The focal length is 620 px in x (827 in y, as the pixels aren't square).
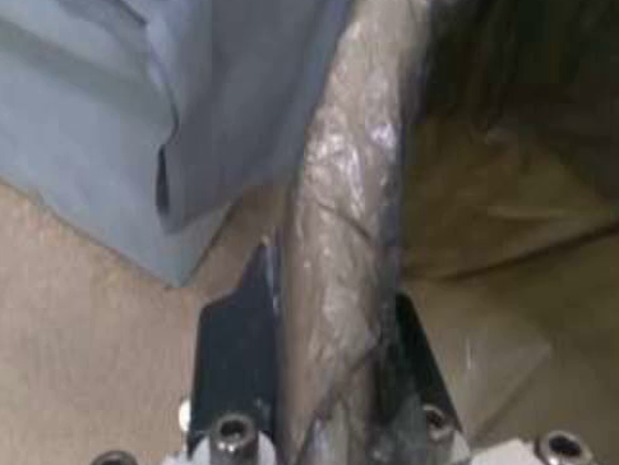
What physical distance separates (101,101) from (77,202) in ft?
0.38

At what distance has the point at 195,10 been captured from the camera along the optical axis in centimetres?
25.7

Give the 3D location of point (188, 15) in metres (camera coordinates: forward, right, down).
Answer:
(0.257, -0.051, -0.067)

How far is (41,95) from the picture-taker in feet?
1.30

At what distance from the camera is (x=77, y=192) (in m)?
0.46

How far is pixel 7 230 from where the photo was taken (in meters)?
0.49

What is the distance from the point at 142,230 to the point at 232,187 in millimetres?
139

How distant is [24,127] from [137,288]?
12.8 centimetres

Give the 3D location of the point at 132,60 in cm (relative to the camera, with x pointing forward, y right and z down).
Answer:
(28.0, -8.2, -5.9)

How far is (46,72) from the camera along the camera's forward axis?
14.77 inches

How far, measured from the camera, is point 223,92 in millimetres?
289

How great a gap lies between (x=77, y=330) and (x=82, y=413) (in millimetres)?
54

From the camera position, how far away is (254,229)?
21.76 inches

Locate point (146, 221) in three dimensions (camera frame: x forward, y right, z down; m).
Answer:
(0.456, -0.122, -0.006)

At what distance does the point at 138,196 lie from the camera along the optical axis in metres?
0.43

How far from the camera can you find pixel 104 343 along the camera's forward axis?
1.513 feet
